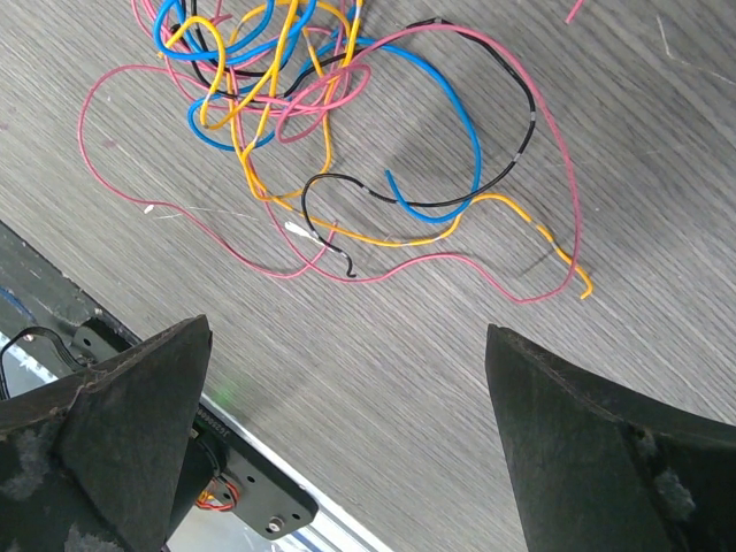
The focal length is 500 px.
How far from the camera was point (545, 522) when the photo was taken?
10.5 centimetres

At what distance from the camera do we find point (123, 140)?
0.765ft

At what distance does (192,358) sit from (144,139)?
0.458 feet

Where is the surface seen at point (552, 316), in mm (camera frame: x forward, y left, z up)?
(203, -75, -17)

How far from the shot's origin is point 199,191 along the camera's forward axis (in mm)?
233

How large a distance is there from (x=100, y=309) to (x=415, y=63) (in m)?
0.250

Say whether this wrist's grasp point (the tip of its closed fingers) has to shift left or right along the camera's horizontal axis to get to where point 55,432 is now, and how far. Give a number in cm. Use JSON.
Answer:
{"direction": "left", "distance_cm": 4.0}

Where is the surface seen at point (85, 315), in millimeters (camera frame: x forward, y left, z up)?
(318, 184, -26)

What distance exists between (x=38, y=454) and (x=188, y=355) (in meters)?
0.063

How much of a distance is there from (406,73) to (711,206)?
110 mm

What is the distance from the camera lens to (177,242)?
25.5 centimetres

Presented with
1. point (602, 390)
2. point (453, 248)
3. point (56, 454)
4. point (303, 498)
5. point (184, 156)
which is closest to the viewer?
point (56, 454)

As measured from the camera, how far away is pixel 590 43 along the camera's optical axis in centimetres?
15.2

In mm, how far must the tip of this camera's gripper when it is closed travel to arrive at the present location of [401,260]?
73

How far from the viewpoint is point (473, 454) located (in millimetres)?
259

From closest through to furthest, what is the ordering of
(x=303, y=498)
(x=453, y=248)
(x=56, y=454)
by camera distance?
(x=56, y=454), (x=453, y=248), (x=303, y=498)

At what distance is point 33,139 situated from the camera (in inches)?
9.97

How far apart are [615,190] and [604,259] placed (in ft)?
0.088

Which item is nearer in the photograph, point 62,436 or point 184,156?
point 62,436

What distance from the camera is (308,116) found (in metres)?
0.195

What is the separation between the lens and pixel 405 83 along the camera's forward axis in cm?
17.6

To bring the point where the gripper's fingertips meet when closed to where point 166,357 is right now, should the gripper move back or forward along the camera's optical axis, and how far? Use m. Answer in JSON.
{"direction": "back", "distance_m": 0.033}

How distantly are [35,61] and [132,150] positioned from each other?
0.060 meters

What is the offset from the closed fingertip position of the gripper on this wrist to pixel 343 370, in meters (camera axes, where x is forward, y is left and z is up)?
(0.111, 0.006, -0.032)

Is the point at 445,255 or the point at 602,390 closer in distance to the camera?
the point at 602,390

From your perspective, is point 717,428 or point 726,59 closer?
point 717,428

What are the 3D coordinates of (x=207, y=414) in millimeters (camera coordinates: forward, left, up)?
(320, 105, -90)
